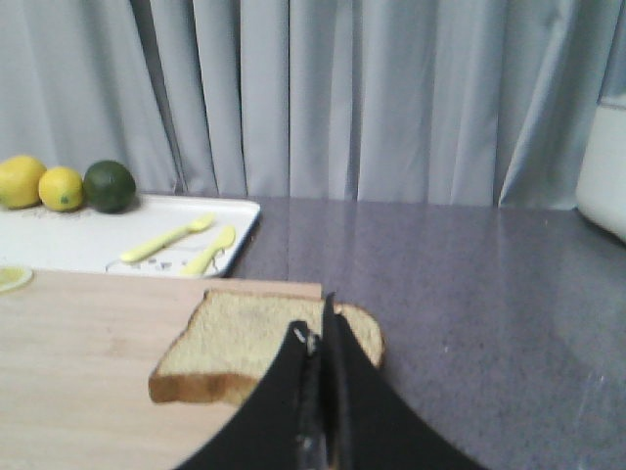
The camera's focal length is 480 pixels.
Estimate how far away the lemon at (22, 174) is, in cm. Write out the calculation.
True span ≈ 7.4 cm
Edges: (22, 155), (22, 207)
Span in pixels = 207 − 155 = 52 px
Distance from the camera = focal length × true span / span in pixels = 480 × 7.4 / 52 = 68.3 cm
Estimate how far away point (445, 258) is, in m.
0.570
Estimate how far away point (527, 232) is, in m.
0.667
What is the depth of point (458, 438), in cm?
29.3
